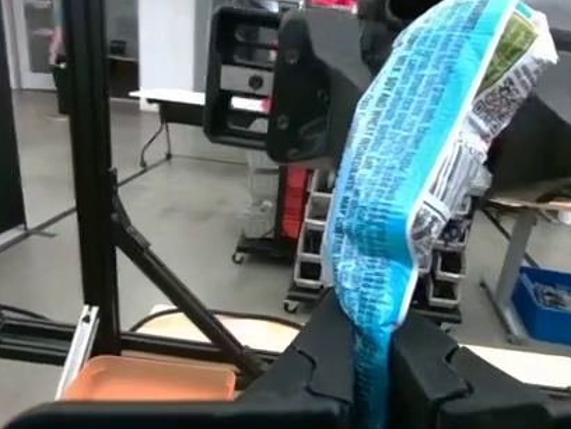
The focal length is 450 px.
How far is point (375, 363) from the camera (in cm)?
8.2
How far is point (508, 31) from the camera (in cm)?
8.7
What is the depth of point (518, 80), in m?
0.091
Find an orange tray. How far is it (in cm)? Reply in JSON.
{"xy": [114, 379], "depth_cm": 56.7}
